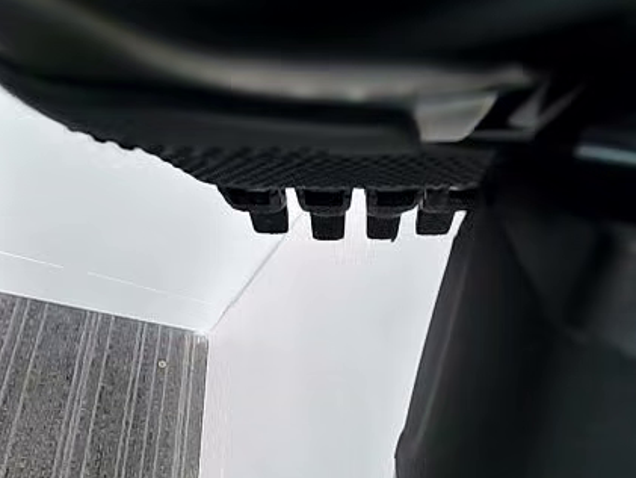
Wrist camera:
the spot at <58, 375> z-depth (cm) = 60
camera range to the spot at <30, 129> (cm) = 45
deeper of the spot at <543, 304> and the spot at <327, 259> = spot at <327, 259>
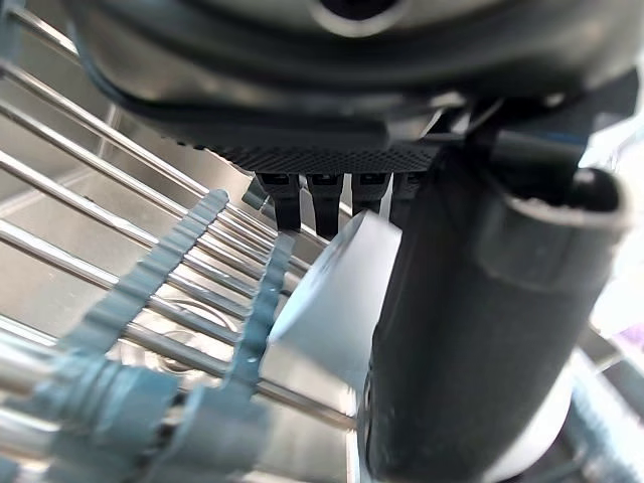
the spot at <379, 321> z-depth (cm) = 7
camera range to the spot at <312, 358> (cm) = 10
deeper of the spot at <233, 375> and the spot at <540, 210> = spot at <233, 375>
